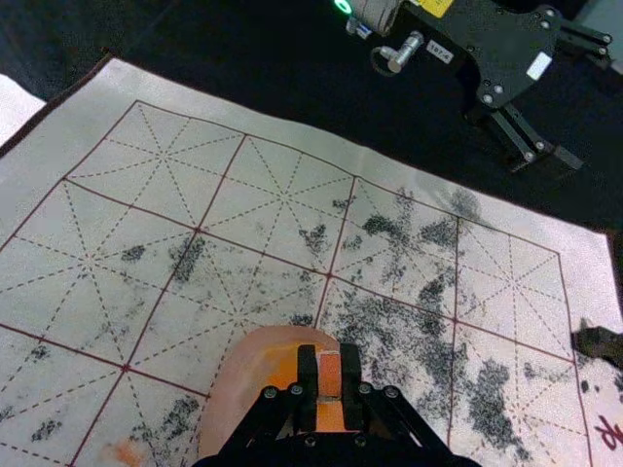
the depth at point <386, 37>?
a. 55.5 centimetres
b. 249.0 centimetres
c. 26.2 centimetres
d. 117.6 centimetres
c
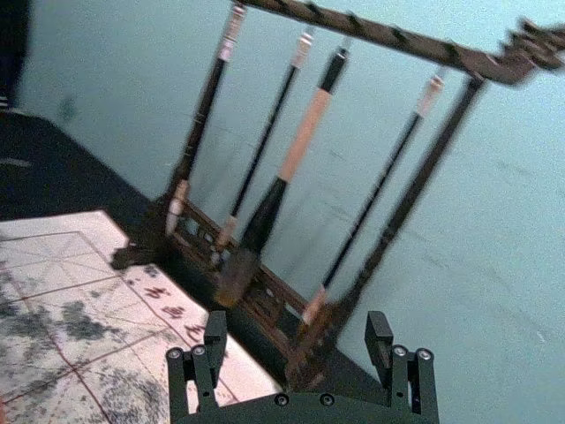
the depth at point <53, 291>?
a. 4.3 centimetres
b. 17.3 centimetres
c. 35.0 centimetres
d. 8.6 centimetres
c
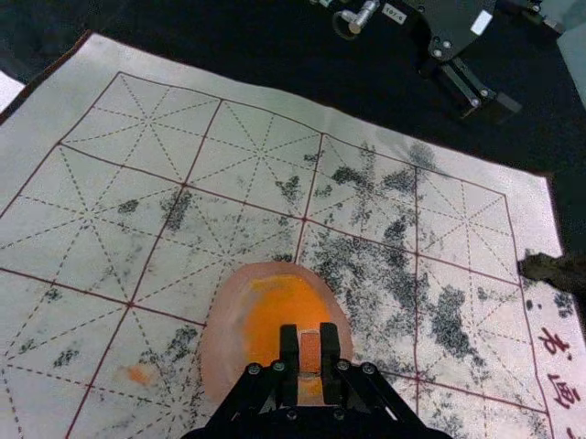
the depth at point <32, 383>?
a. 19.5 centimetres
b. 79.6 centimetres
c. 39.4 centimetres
a
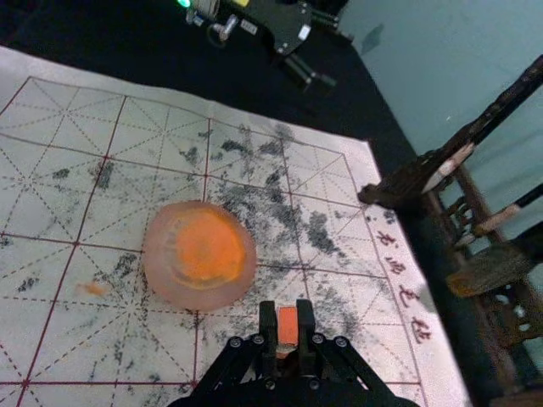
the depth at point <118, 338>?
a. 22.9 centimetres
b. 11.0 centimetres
a
